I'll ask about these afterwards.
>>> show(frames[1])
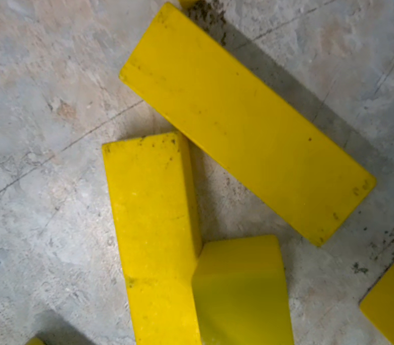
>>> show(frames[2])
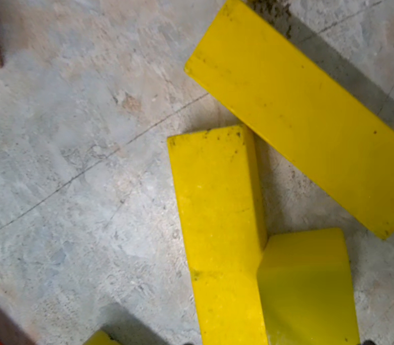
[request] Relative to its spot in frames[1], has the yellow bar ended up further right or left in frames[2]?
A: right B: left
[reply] A
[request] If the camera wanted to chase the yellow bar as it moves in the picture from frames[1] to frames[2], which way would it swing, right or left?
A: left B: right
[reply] B
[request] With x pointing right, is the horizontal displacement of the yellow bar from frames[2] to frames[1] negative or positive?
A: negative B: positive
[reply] A
